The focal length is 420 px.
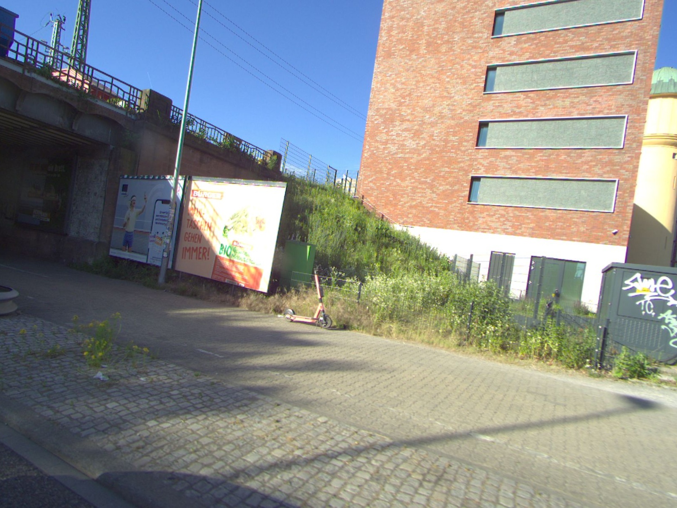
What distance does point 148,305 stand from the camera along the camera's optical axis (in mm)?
8714

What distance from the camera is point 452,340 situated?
8.17m

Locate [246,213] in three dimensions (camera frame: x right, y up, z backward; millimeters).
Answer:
(-2441, 1023, -10958)

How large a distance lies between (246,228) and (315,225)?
545 cm

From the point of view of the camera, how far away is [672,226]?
212ft

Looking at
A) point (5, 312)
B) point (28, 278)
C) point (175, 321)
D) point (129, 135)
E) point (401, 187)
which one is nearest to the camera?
point (5, 312)

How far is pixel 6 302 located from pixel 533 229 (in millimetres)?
22085

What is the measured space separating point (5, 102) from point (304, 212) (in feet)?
35.1

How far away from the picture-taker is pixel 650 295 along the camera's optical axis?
8.47 metres

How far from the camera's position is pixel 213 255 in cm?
1142

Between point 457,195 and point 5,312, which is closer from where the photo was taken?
point 5,312

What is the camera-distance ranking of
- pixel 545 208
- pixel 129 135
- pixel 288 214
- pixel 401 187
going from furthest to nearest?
pixel 401 187
pixel 545 208
pixel 288 214
pixel 129 135

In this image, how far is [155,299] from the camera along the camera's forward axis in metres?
9.62

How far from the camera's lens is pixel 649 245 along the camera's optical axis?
64.2 m

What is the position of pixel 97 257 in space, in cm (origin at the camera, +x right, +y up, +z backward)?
(-833, -12, -1425)

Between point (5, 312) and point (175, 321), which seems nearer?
point (5, 312)

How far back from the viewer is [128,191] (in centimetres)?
1384

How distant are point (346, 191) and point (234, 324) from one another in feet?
68.3

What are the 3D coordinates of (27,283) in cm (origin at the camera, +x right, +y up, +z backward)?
(-744, -69, -980)

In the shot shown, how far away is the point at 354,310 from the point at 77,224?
472 inches

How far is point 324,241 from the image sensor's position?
50.6ft

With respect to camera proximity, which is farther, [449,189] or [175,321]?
[449,189]

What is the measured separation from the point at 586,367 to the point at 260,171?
16.5 metres
